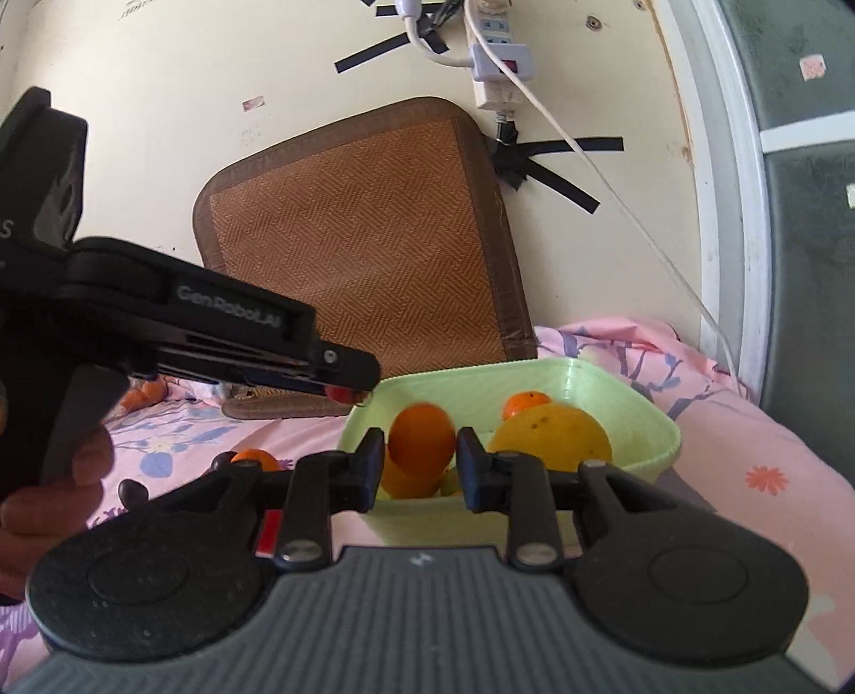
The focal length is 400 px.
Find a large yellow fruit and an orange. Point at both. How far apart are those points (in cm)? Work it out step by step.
Large yellow fruit: at (562, 434), depth ≈ 16.5 cm
Orange: at (422, 439), depth ≈ 13.5 cm
Offset in the image plane ≈ 6.2 cm
Depth offset = 16.5 − 13.5 = 3.0 cm
Distance = √(offset in the image plane² + depth offset²) = √(6.2² + 3.0²) = 6.9 cm
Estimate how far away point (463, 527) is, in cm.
15.4
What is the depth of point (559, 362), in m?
0.298
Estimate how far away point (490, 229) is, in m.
0.416
